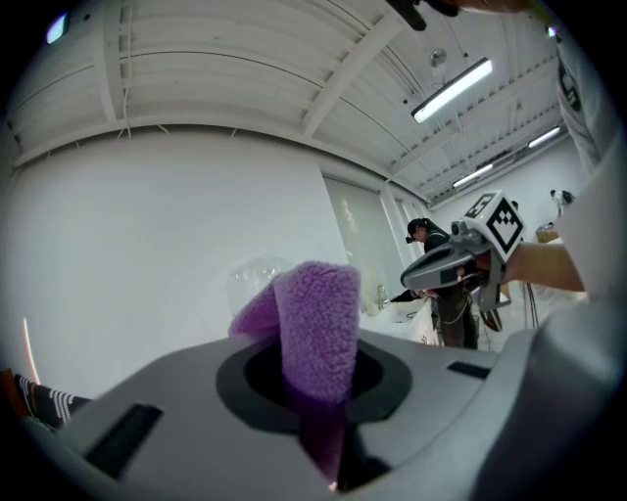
**Question:** How far away from the viewer does the bottle at pixel 247,281 sit?
**Answer:** I'd estimate 444mm.

**Question:** How far away from the viewer does the spot at pixel 267,199 sit?
**Answer:** I'd estimate 1103mm.

**Question:** How far away from the viewer does the spot at pixel 348,250 sit?
**Answer:** I'd estimate 1604mm.

**Question:** How far away from the viewer does the spot at pixel 432,301 sit?
**Answer:** I'd estimate 1080mm.

**Question:** How far away from the viewer does the spot at pixel 295,170 sit?
**Answer:** I'd estimate 1365mm.

**Question:** How far away from the viewer does the spot at pixel 258,286 sit?
**Answer:** I'd estimate 432mm.

**Question:** camera to the spot at pixel 362,248 longer than camera to the spot at pixel 315,115?
**Answer:** yep

**Question:** What's the length of the vector from the spot at pixel 432,301 to the spot at pixel 348,250?
**Answer:** approx 986mm

